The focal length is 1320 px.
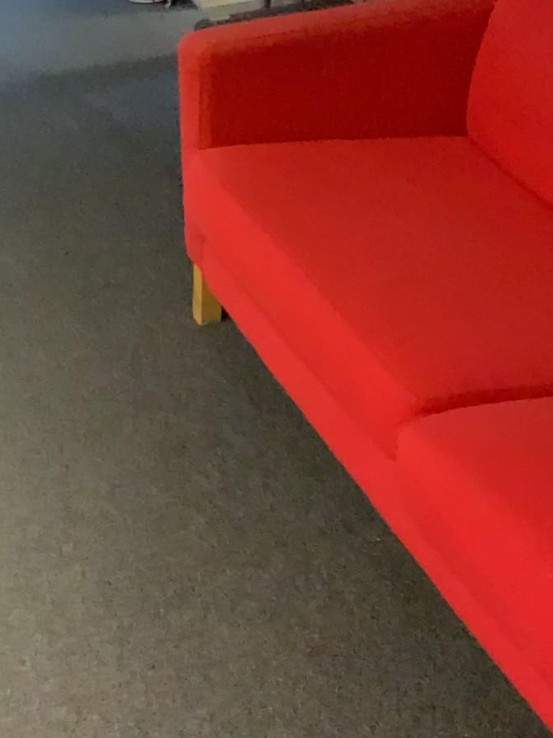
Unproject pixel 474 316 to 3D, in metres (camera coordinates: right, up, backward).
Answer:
(0.30, 0.08, -2.05)

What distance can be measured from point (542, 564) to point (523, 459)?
8.1 inches

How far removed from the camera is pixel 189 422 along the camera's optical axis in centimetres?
252

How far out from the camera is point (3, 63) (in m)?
4.26

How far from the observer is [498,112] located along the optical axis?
2.58 meters

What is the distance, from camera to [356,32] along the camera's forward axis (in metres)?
2.56

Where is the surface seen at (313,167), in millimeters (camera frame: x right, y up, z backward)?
(69, 373, -2457)

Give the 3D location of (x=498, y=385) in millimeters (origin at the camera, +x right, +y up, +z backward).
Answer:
(314, -22, -1917)

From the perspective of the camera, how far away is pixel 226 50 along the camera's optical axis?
2.47 metres

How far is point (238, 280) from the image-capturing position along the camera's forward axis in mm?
2355

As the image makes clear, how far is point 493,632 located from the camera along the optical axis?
163cm

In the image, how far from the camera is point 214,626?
6.76 feet

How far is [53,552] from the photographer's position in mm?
2206
